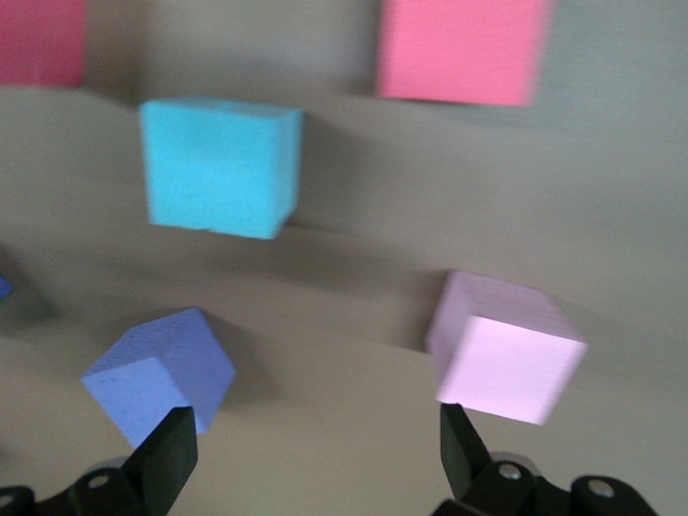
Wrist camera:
Question: how far apart the red block at (x=463, y=49) and the spot at (x=158, y=42)
Report lengths in inches. Digits only.
Answer: 6.7

Question: Please determine how far apart the purple block at (x=159, y=372) and the light blue block at (x=219, y=167) are. Report lengths in inches. Digits only.
Answer: 5.5

Question: Which one is farther, camera-wise: the purple block at (x=159, y=372) or the light blue block at (x=219, y=167)?
Answer: purple block

Question: In this photo, does the red block at (x=463, y=49) lie less than 3 inches from the point the shot was taken from?
Answer: No

Question: What's the depth to the spot at (x=557, y=216), in inches? Digits only.
Answer: 9.9

Question: how far away is the spot at (x=158, y=42) from the camera in this shot
Report lengths in inches. Digits only.
Answer: 9.1

Question: Compute the norm of the vector from the spot at (x=380, y=237) to the spot at (x=460, y=225). Report lengths in inches. Digits only.
Answer: 2.0

